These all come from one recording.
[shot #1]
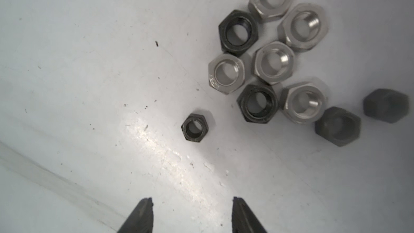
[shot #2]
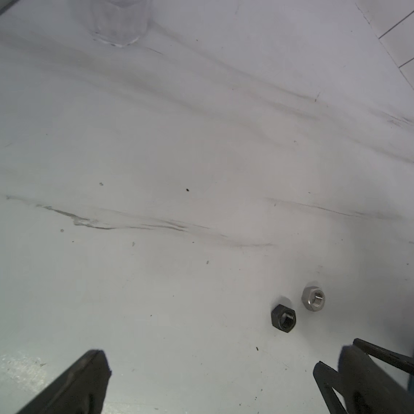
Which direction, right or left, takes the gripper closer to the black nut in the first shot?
right
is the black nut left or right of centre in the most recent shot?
right
